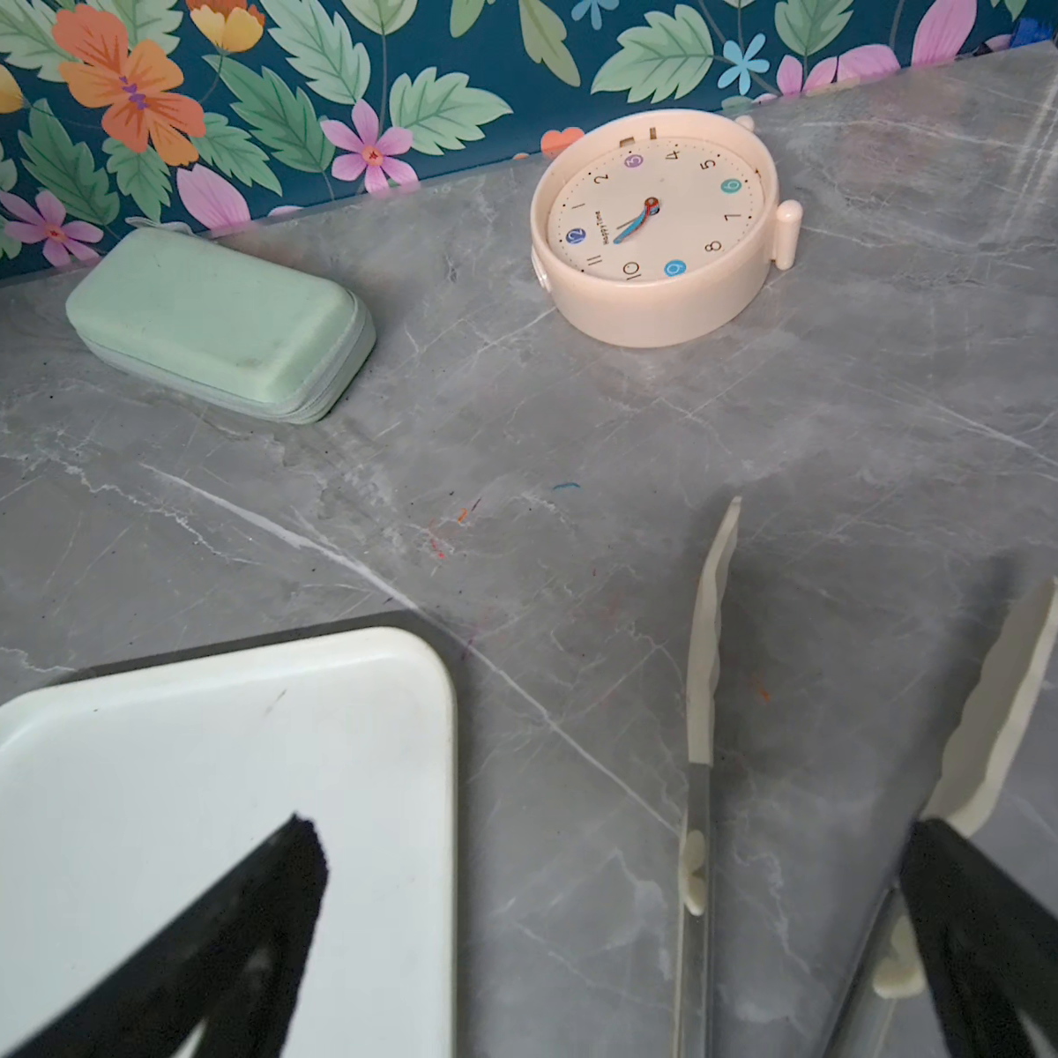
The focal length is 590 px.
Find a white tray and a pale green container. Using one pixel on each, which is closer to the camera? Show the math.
White tray: pixel (120, 784), depth ≈ 24.1 cm
Pale green container: pixel (255, 336), depth ≈ 28.9 cm
Depths: 24.1 < 28.9
Answer: white tray
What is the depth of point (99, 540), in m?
0.304
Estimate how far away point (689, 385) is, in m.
0.287
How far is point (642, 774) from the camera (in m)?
0.215
